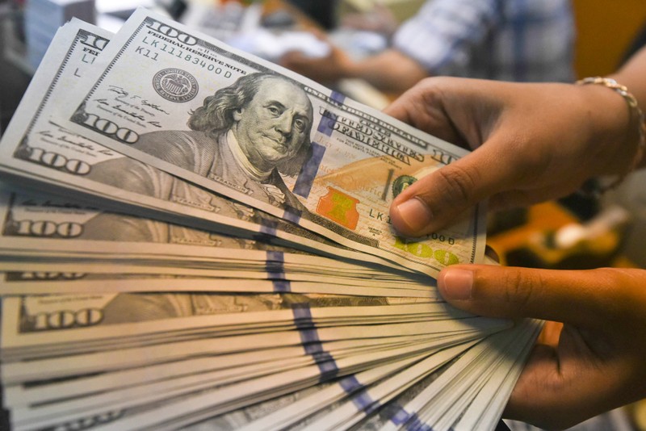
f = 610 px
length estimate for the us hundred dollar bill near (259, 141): 14.3 cm
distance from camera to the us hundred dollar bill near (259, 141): 20.3 cm
